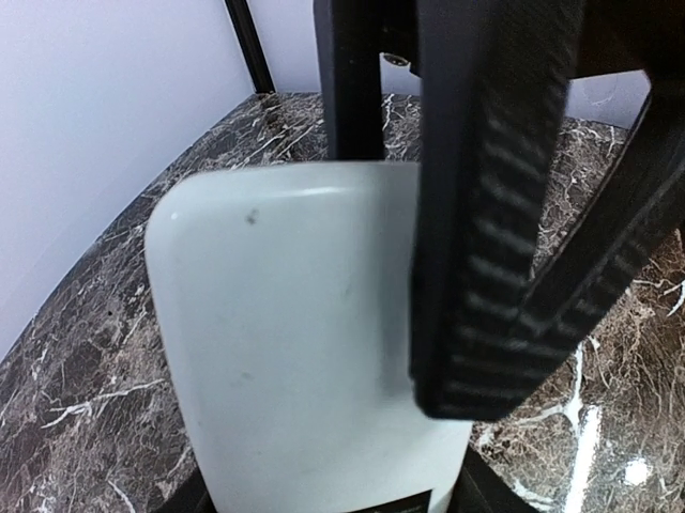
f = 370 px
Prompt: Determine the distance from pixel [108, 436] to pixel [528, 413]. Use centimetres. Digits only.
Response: 33.8

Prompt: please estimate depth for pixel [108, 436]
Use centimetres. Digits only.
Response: 25.7

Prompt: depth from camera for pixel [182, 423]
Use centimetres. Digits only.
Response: 25.7

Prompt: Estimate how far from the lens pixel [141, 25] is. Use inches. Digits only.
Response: 17.8

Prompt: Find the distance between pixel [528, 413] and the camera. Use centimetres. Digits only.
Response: 21.0

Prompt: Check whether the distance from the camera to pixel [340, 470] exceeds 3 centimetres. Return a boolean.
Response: true

